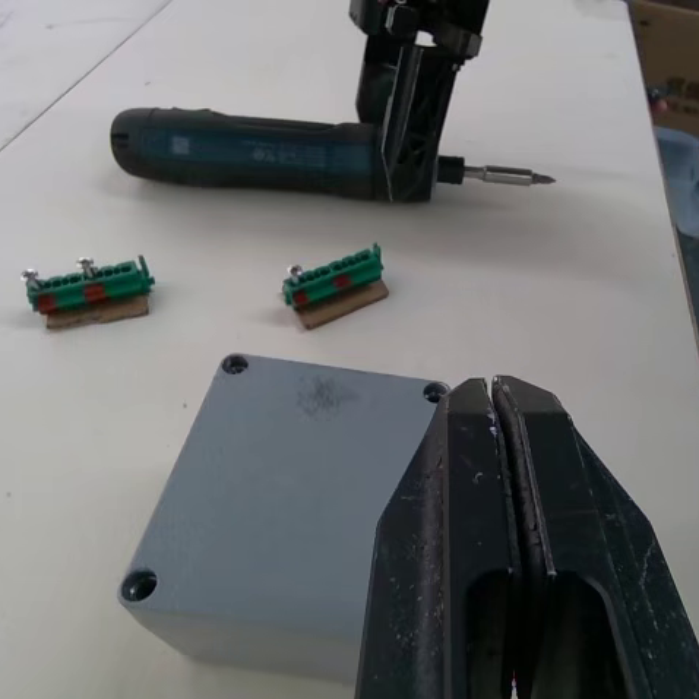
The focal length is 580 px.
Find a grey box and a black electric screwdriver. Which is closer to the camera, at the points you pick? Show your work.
Grey box: pixel (249, 571), depth ~ 13.6 cm
Black electric screwdriver: pixel (187, 146), depth ~ 28.6 cm
Compare the depths: 13.6 < 28.6
Closer: grey box
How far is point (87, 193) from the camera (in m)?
0.305
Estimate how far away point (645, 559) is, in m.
0.060
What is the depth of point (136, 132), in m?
0.286
